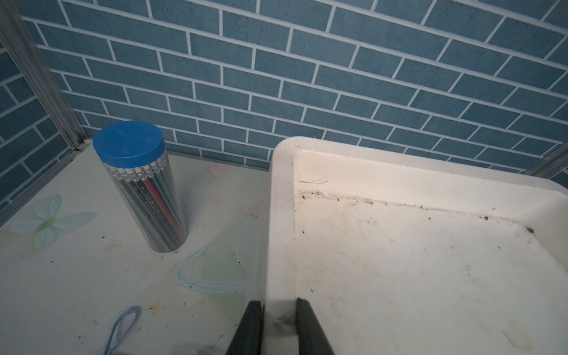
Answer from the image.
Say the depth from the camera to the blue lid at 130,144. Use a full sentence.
From the viewpoint of this photo, the blue lid at 130,144 is 22.0 centimetres away.
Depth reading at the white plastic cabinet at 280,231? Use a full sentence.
Along the camera's viewing axis, the white plastic cabinet at 280,231 is 9.9 centimetres out.
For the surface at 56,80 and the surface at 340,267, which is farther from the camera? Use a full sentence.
Checking the surface at 56,80 against the surface at 340,267, the farther from the camera turns out to be the surface at 56,80.
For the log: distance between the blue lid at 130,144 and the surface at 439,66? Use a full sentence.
The actual distance between the blue lid at 130,144 and the surface at 439,66 is close to 51.1 centimetres.
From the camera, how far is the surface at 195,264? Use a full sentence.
The distance from the camera to the surface at 195,264 comes out to 34.7 centimetres.
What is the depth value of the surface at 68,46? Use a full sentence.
From the lens, the surface at 68,46 is about 38.3 centimetres away.
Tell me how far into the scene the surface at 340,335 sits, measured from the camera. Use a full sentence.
The z-distance from the camera to the surface at 340,335 is 10.4 centimetres.
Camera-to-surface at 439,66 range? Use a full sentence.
In this image, the depth of the surface at 439,66 is roughly 36.5 centimetres.
